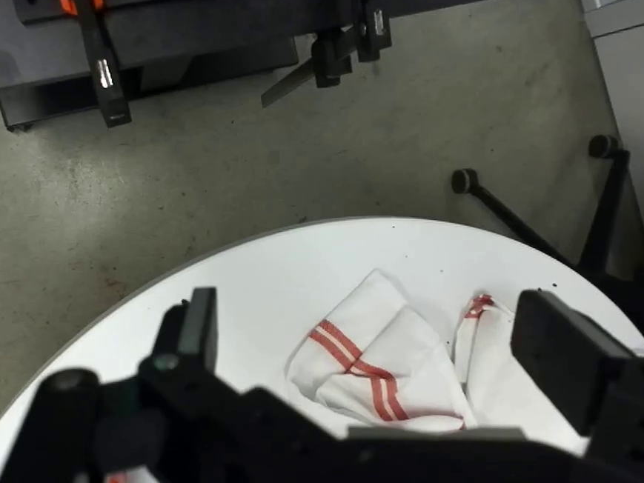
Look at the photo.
Where in the image do you see a red-striped white towel, and how far from the camera (in centimetres)? If something is missing from the image, reply absent.
<416, 358>, 52.2 cm
farther from camera: pixel <184, 85> or pixel <285, 251>?
pixel <184, 85>
Tell me how far it is between pixel <514, 227> and pixel <205, 87>.
around 78.3 cm
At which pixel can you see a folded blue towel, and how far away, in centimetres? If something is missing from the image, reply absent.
absent
